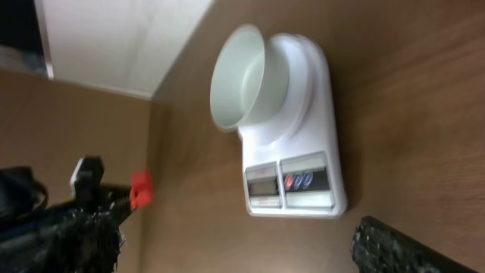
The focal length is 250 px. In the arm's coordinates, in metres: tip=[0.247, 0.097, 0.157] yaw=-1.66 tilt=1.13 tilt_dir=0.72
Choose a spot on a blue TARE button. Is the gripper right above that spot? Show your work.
Blue TARE button: pixel (308, 174)
Going straight down, the gripper lands at: (428, 214)
Offset right in the picture ≈ -0.096 m
Offset up in the picture ≈ 0.035 m
Picture right, in the arm's axes = (cos(yaw), sin(yaw)) = (cos(-1.66), sin(-1.66)) = (-0.089, -0.996)
Picture up, in the arm's axes = (-sin(yaw), cos(yaw)) = (0.996, -0.089)
Move = offset right * picture right + offset up * picture up = -0.096 * (-0.089, -0.996) + 0.035 * (0.996, -0.089) = (0.043, 0.093) m
Target = tip + move = (0.247, 0.097) + (0.043, 0.093) = (0.290, 0.190) m
Distance to move = sqrt(0.043^2 + 0.093^2) = 0.102 m
Lined up (within 0.02 m)? 0.102 >= 0.02, so no
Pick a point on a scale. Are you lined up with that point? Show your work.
Scale: pixel (292, 173)
Going straight down, the gripper lands at: (428, 214)
Offset right in the picture ≈ -0.121 m
Offset up in the picture ≈ 0.038 m
Picture right, in the arm's axes = (cos(yaw), sin(yaw)) = (cos(-1.66), sin(-1.66)) = (-0.089, -0.996)
Picture up, in the arm's axes = (-sin(yaw), cos(yaw)) = (0.996, -0.089)
Move = offset right * picture right + offset up * picture up = -0.121 * (-0.089, -0.996) + 0.038 * (0.996, -0.089) = (0.049, 0.117) m
Target = tip + move = (0.247, 0.097) + (0.049, 0.117) = (0.296, 0.214) m
Distance to move = sqrt(0.049^2 + 0.117^2) = 0.127 m
Lined up (within 0.02 m)? 0.127 >= 0.02, so no
